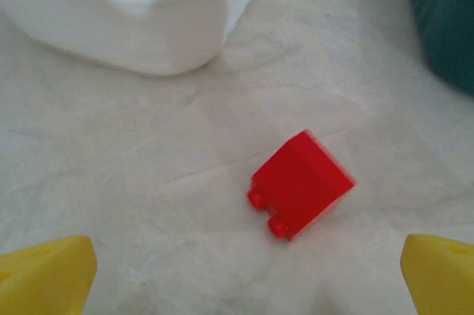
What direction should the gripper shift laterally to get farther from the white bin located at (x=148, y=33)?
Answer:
Right.
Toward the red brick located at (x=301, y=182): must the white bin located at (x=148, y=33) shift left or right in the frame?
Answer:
Right.
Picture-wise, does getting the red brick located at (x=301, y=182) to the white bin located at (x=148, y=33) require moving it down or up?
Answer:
Up.
